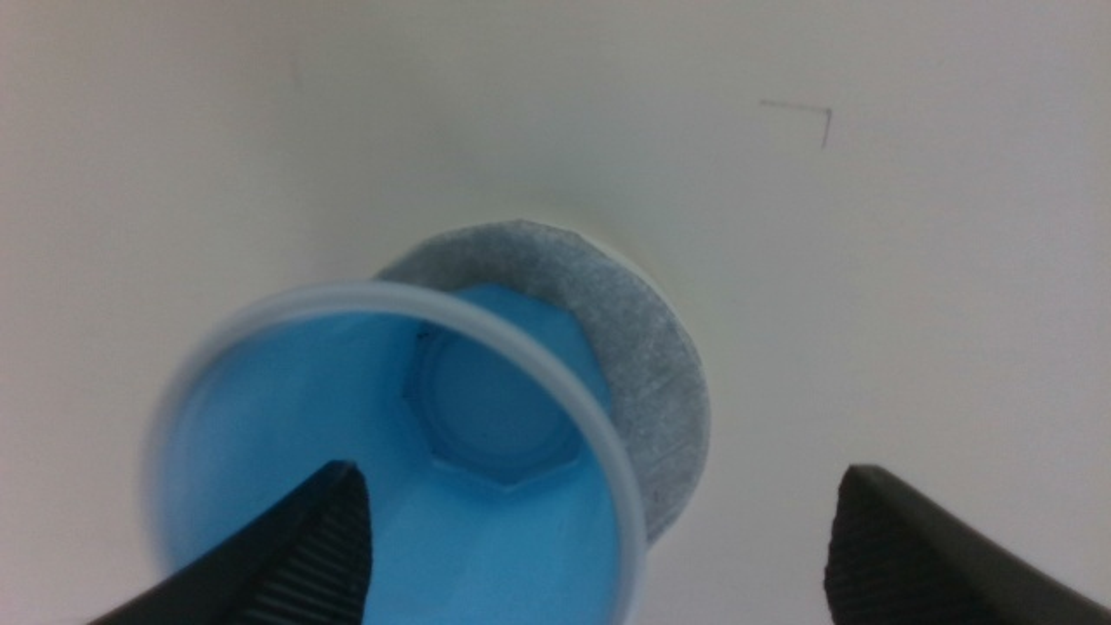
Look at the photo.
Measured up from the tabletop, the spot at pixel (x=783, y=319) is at 0 millimeters.
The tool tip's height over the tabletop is 64 millimeters.
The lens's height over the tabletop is 172 millimeters.
